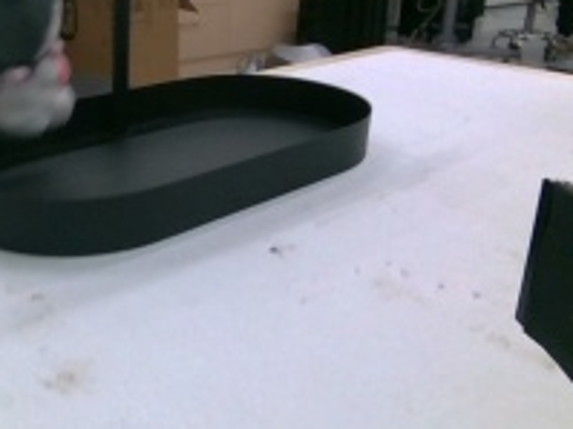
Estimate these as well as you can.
<question>What is the direct line distance between the surface at (x=234, y=283) and the surface at (x=329, y=243)? A rough figure will do.</question>
<answer>62 millimetres</answer>
<question>Which of the surface at (x=505, y=18) and the surface at (x=329, y=243) is the camera farther from?</question>
<answer>the surface at (x=505, y=18)</answer>
<question>The surface at (x=84, y=44): less than 3000 millimetres from camera?</question>
<answer>yes</answer>
<question>Which is nearer to us in this shot, the surface at (x=234, y=283) or the surface at (x=303, y=182)?</question>
<answer>the surface at (x=234, y=283)</answer>
<question>I'm trying to figure out if the surface at (x=416, y=323) or the surface at (x=467, y=79) is closer to the camera. Which?</question>
<answer>the surface at (x=416, y=323)</answer>
